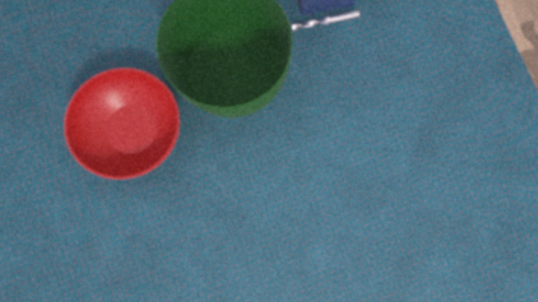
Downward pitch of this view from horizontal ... 82°
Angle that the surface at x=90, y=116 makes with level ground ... 41°
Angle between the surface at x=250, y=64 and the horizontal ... 0°
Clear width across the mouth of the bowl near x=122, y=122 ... 14.0 cm
